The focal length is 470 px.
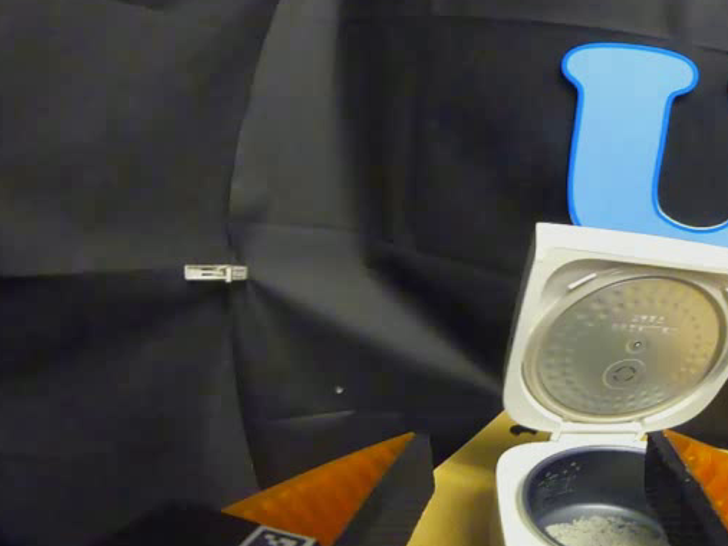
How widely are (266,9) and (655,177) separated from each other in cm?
65.7

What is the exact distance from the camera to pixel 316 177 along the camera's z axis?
72.8cm

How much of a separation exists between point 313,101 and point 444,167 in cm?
25.6

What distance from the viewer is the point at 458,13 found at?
1.789ft

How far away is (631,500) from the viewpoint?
408 mm

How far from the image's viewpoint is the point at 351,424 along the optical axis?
842mm

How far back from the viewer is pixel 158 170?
601 mm

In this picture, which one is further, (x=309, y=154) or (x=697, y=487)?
(x=309, y=154)

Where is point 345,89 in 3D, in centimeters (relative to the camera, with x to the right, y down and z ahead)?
(-4.8, -32.3, 68.7)

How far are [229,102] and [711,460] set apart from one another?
72.4 centimetres

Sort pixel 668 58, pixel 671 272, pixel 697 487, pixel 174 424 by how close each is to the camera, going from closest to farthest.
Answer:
pixel 697 487 → pixel 671 272 → pixel 668 58 → pixel 174 424

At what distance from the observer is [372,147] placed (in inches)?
27.27

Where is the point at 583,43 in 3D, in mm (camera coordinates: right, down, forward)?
(247, -321, 449)

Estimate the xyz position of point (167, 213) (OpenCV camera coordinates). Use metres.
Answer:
(-0.293, -0.085, 0.623)

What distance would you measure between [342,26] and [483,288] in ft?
1.747

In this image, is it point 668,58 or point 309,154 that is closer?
point 668,58

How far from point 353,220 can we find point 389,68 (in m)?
0.277

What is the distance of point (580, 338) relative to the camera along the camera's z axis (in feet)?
1.224

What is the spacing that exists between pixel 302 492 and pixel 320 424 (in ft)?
2.475

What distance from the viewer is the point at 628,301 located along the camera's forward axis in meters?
0.340

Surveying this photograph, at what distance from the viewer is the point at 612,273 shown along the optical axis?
326 millimetres

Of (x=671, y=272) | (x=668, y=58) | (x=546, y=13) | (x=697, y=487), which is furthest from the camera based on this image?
(x=546, y=13)

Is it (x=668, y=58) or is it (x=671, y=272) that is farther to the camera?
(x=668, y=58)
